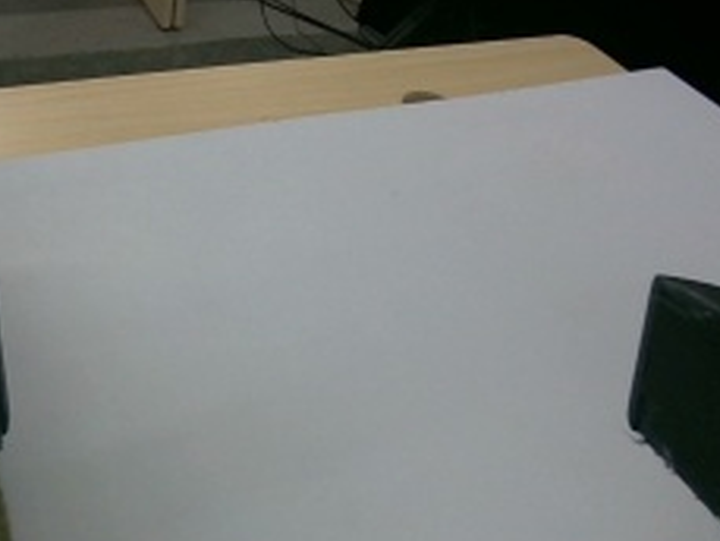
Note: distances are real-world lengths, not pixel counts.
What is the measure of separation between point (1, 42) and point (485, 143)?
5.029 feet

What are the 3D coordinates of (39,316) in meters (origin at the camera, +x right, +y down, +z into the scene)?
(-0.146, 0.021, 0.295)

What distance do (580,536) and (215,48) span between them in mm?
1718

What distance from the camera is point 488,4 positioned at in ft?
4.997

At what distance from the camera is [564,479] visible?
0.320 metres

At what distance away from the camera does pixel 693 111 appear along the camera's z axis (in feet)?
2.011

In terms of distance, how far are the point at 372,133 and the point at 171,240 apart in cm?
17.7

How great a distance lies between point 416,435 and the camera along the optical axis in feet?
1.026

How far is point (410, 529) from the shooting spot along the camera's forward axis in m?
0.281

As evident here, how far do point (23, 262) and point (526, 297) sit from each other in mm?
269

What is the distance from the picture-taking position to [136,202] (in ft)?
1.189

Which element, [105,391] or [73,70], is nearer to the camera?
[105,391]

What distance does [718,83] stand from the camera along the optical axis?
1.177 m

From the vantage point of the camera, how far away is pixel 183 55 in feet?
5.692

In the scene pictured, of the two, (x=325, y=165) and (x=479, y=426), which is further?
(x=325, y=165)

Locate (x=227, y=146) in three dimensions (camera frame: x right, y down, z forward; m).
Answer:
(-0.083, -0.077, 0.417)

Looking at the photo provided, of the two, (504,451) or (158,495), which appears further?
(504,451)

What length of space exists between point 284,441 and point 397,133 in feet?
0.838

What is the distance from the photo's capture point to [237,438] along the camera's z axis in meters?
0.285

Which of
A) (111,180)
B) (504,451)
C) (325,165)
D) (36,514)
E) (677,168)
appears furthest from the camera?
(677,168)

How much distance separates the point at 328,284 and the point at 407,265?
51 millimetres

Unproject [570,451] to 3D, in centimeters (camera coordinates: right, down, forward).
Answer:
(9.5, 8.3, 33.2)

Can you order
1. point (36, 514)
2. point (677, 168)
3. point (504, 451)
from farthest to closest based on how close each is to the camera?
1. point (677, 168)
2. point (504, 451)
3. point (36, 514)
